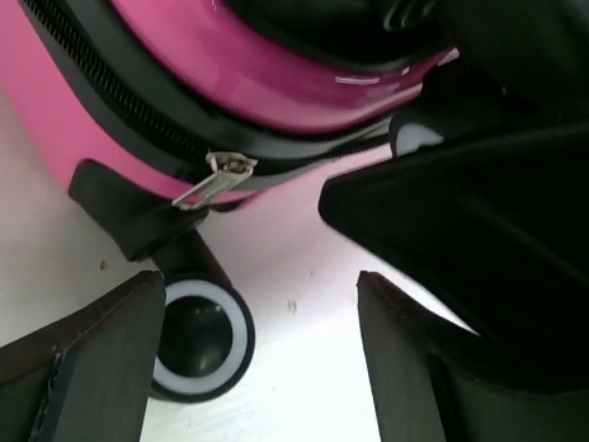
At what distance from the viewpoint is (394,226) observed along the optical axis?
0.102 m

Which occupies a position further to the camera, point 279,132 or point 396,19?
point 279,132

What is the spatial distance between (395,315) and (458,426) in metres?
0.037

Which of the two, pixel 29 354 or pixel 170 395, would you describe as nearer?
pixel 29 354

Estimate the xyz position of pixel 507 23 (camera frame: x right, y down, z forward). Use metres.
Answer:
(0.040, -0.037, 0.095)

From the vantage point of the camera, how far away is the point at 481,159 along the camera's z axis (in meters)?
0.084

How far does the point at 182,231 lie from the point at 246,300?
72mm

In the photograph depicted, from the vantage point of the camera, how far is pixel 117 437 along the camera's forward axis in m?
0.107

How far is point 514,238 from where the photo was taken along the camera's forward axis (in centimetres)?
8.7

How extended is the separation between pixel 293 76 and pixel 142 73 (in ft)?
0.137

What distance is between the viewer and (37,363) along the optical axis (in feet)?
0.252

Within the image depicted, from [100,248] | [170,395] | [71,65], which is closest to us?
[71,65]

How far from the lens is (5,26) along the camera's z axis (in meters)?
0.184

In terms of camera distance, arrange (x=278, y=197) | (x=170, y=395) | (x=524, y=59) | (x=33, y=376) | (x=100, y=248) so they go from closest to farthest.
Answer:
(x=33, y=376), (x=524, y=59), (x=170, y=395), (x=100, y=248), (x=278, y=197)

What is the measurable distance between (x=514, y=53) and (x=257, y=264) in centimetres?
21.1

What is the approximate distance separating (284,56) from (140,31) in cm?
3.8

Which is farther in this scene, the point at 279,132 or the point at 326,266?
the point at 326,266

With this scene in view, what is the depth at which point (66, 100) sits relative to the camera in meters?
0.181

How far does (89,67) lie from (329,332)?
8.27 inches

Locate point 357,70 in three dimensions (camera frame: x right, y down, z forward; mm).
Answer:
(16, -39, 131)

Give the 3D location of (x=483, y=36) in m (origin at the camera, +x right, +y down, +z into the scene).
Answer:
(0.037, -0.036, 0.099)

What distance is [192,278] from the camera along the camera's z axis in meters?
0.212

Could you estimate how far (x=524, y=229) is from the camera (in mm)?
85
